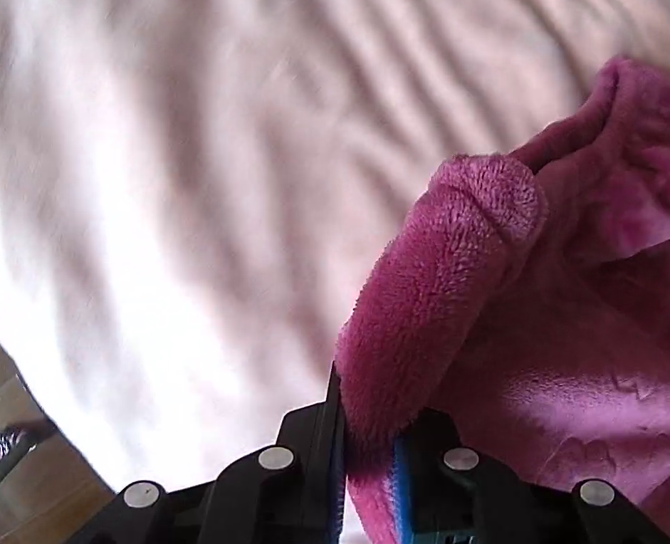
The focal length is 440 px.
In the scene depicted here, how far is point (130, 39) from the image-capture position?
227 mm

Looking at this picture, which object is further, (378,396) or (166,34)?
(166,34)

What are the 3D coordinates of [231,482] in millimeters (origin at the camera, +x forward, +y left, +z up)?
(72, 19, -38)

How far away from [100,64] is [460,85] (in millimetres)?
237

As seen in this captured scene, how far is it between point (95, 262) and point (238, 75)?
0.143 meters

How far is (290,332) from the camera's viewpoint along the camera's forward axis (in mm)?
247

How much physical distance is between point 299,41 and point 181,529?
0.877 feet

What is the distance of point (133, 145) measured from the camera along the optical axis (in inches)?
9.27

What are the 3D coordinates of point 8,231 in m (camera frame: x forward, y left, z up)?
(0.232, 0.218, 0.025)

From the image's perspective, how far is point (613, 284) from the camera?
24.6 centimetres

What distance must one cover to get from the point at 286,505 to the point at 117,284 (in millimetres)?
215

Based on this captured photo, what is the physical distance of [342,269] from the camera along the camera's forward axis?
0.827 feet

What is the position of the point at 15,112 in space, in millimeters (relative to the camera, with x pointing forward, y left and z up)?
(216, 210, 100)

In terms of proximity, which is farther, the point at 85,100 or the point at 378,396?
the point at 85,100

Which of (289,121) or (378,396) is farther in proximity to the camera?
(289,121)

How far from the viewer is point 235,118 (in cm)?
24.6

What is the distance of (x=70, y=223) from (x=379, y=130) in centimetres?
20.1

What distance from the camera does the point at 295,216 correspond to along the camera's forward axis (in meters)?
0.248

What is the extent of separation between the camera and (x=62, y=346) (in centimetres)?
25.1

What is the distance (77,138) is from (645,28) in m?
0.480

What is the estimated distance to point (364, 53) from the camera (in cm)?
26.0
